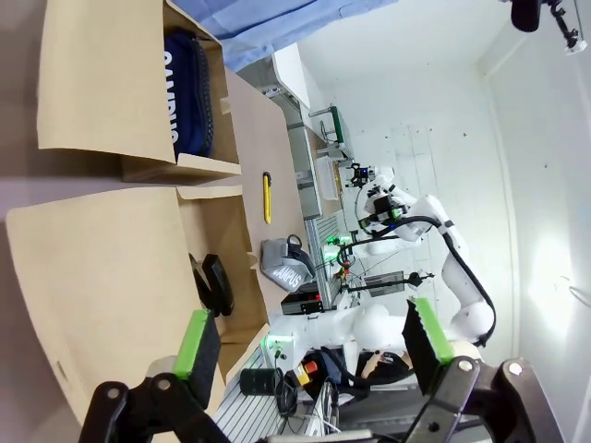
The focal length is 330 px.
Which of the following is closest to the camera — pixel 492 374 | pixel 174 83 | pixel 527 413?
pixel 527 413

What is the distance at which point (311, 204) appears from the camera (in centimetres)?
260.8

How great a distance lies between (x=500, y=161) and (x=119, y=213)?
3.692 meters

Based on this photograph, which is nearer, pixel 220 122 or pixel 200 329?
pixel 200 329

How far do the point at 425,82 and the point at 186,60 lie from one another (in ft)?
11.424

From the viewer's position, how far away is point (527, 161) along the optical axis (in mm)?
2502

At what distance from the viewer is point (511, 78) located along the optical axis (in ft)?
7.884

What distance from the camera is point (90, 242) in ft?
0.747

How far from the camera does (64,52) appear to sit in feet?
0.651

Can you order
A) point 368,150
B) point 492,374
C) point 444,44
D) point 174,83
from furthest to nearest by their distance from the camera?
point 368,150 → point 444,44 → point 174,83 → point 492,374

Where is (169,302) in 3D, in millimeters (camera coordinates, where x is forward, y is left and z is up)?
(308, 124, -75)

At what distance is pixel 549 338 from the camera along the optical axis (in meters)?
2.358

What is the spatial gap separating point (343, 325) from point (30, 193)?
92.0cm

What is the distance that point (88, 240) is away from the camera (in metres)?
0.226

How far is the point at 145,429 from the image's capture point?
8.4 cm

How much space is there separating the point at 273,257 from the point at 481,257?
3.229 metres

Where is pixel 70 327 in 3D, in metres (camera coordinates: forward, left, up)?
(0.194, 0.161, -0.072)

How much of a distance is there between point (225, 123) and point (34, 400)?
47.7 cm

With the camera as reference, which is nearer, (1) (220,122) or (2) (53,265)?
(2) (53,265)

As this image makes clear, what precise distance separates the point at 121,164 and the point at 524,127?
3165 millimetres

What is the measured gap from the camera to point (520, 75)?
7.284ft

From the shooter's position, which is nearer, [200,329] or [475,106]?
[200,329]

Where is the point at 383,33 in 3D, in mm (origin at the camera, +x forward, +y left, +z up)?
(2623, -801, 1751)
